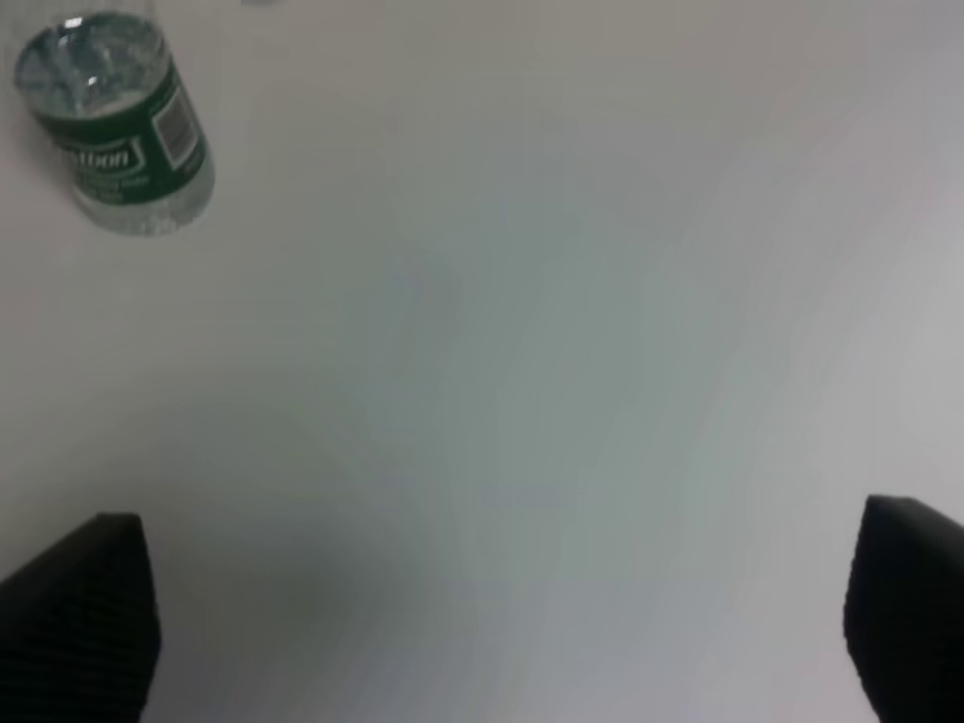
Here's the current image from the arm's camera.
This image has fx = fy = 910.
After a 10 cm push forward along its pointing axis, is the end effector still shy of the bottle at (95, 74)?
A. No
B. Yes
B
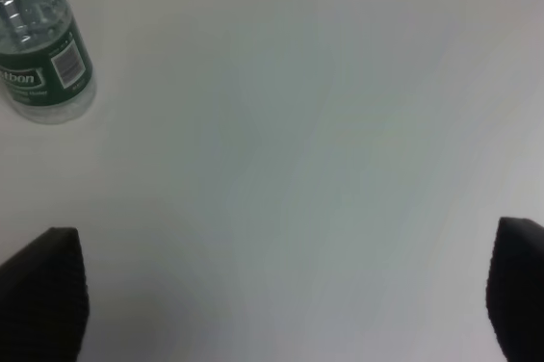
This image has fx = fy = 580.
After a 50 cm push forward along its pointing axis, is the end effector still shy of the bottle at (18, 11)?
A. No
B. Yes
A
